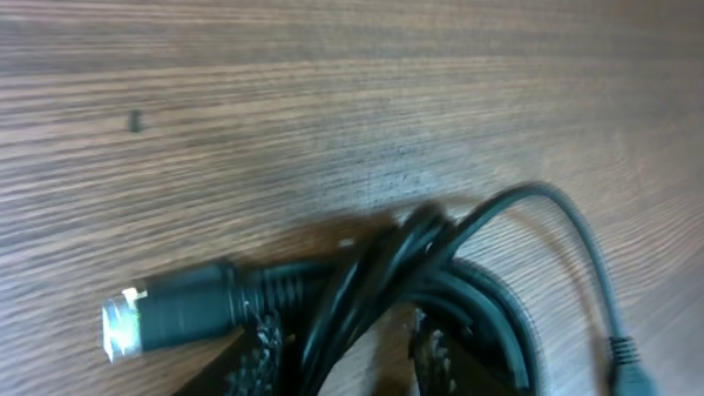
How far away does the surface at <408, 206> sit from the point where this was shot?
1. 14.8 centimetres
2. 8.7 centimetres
1
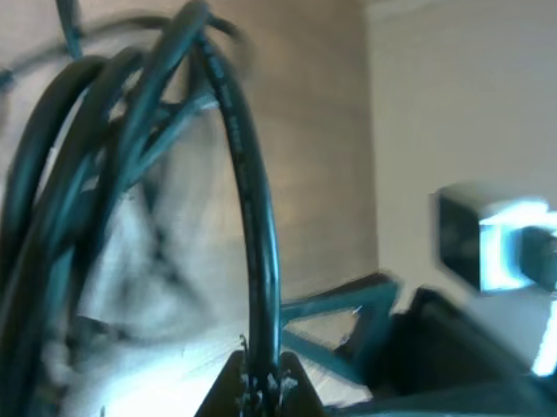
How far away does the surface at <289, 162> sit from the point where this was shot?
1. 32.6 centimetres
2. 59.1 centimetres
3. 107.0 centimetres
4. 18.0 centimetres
2
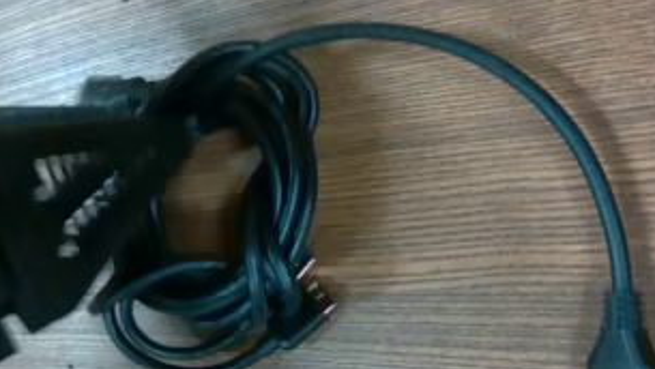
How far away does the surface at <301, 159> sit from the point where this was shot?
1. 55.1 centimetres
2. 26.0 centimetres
2
